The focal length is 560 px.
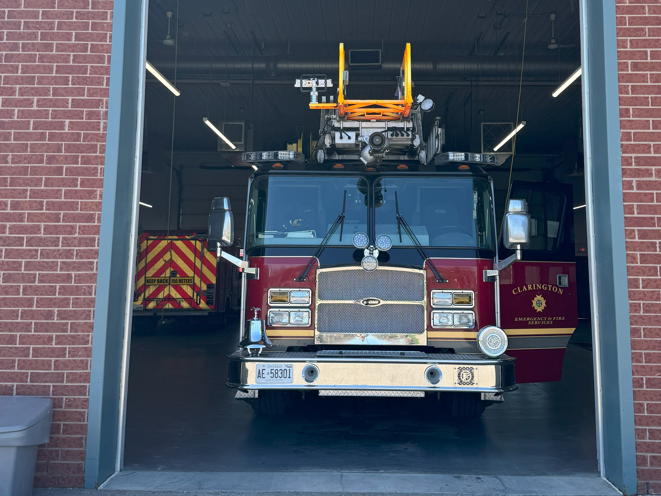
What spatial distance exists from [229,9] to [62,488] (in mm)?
8720

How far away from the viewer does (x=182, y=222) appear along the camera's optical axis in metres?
23.9

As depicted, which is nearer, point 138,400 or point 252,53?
point 138,400

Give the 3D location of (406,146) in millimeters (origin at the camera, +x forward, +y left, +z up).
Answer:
(5723, -784, 1046)

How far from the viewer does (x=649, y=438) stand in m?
3.74

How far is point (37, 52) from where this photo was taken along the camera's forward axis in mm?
4253

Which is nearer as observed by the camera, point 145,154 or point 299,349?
point 299,349

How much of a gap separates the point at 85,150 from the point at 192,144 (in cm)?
1922

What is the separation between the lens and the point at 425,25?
34.4 feet

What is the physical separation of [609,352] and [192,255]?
41.0ft

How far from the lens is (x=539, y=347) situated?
6.31 meters

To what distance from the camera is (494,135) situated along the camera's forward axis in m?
15.5

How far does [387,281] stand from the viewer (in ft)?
16.2

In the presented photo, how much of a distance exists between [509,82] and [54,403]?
1147 centimetres

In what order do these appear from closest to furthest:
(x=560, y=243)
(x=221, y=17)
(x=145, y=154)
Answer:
(x=560, y=243) → (x=221, y=17) → (x=145, y=154)

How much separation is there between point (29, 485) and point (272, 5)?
853 centimetres

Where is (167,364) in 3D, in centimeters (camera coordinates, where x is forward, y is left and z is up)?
(1026, 294, -210)

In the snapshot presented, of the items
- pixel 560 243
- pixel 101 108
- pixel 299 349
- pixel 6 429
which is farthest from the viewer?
pixel 560 243

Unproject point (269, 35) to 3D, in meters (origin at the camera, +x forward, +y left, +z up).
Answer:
(11.33, 1.22, 4.29)

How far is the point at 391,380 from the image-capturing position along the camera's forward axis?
4.26 m

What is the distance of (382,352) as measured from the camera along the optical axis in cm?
468

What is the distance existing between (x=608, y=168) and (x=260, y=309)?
310cm
